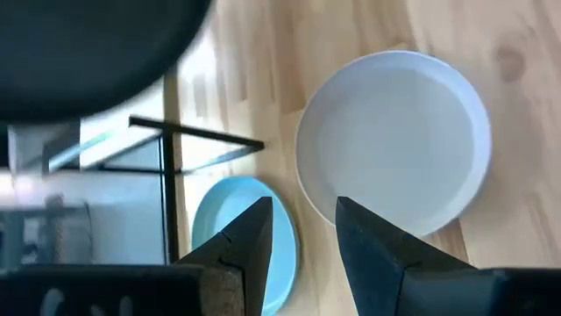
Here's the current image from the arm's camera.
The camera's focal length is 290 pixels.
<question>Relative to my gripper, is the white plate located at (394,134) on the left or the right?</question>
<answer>right</answer>
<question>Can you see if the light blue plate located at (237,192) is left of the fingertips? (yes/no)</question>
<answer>yes</answer>
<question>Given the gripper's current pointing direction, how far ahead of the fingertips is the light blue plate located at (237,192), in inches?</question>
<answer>10.4 inches</answer>
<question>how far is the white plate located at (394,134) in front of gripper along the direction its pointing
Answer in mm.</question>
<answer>183 millimetres</answer>
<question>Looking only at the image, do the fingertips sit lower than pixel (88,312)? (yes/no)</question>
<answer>no</answer>
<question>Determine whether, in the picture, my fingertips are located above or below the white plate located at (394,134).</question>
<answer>below</answer>
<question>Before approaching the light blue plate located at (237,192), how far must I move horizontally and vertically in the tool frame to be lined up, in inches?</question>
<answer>3.0 inches left; 4.9 inches down</answer>
